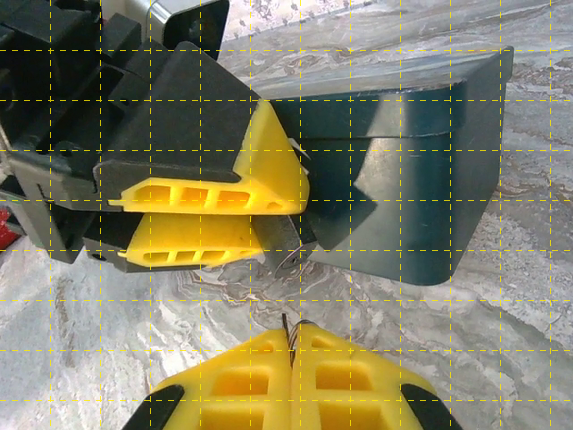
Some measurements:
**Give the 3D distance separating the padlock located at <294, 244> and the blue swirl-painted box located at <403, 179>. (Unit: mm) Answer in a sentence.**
Between the padlock located at <294, 244> and the blue swirl-painted box located at <403, 179>, the distance is 42mm.

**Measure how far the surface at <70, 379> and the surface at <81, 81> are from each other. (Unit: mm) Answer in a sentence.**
As the crow flies, the surface at <70, 379> to the surface at <81, 81> is 245mm.

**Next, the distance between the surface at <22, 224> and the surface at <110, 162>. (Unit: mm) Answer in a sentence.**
Going straight from the surface at <22, 224> to the surface at <110, 162> covers 51mm.

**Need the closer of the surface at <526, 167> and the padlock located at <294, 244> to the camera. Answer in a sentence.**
In the depth comparison of the surface at <526, 167> and the padlock located at <294, 244>, the closer one is the padlock located at <294, 244>.

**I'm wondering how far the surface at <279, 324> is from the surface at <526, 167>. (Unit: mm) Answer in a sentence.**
The vector from the surface at <526, 167> to the surface at <279, 324> has a length of 178mm.

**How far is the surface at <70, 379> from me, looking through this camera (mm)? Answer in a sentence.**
The surface at <70, 379> is at a depth of 254mm.

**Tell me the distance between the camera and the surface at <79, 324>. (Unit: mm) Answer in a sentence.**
The estimated depth of the surface at <79, 324> from the camera is 291mm.

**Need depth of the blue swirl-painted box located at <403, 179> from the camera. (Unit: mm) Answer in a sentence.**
The depth of the blue swirl-painted box located at <403, 179> is 110mm.

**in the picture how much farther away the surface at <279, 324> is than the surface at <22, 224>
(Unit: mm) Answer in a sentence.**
The range offset of the surface at <279, 324> beyond the surface at <22, 224> is 101mm.

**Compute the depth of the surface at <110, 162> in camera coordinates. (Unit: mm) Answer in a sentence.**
The scene depth at the surface at <110, 162> is 86mm.

